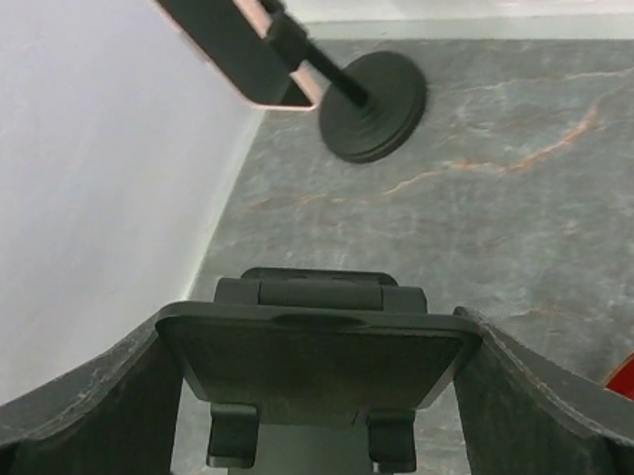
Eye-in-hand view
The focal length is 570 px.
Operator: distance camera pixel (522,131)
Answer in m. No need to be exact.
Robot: Looks like 0.44m.
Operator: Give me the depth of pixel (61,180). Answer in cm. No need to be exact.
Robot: That's 55cm.
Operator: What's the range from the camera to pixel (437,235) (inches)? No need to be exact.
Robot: Around 18in.
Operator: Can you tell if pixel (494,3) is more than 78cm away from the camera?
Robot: No
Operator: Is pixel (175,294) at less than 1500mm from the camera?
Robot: Yes
